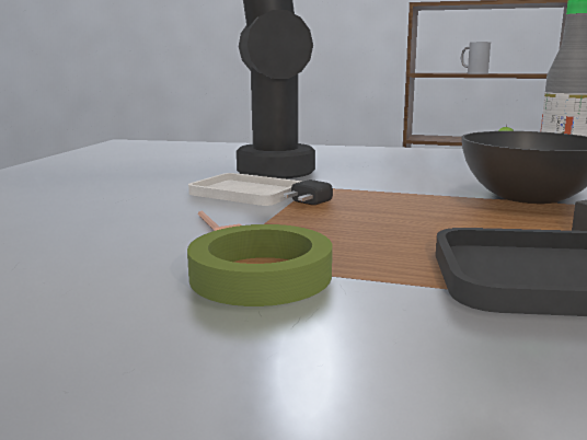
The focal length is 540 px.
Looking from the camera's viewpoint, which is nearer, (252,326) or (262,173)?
(252,326)

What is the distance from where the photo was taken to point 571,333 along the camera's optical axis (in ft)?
1.026

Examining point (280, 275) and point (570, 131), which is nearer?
point (280, 275)

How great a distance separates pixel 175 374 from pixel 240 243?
6.49 inches

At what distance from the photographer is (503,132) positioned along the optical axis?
686mm

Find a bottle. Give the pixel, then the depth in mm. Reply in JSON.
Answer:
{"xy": [572, 76], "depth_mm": 675}

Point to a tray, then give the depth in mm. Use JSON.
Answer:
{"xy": [242, 185], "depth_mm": 681}

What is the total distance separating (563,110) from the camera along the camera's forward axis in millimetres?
689

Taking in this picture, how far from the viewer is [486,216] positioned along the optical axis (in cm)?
55.0

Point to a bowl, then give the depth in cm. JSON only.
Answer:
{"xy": [534, 168], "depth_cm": 54.7}

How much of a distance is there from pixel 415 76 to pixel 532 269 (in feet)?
5.385

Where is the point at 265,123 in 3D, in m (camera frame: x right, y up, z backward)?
(-0.038, 0.132, -0.731)

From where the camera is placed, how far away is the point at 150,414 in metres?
0.248

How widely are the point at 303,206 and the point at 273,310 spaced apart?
25.7 cm

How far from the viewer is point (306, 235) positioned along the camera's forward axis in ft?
1.364

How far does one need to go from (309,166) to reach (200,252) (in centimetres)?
38.8

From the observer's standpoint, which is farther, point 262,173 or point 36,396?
point 262,173

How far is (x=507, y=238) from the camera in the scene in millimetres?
448

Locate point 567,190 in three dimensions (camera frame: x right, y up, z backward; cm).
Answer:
(29.4, 3.1, -56.6)

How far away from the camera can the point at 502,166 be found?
56.6 centimetres
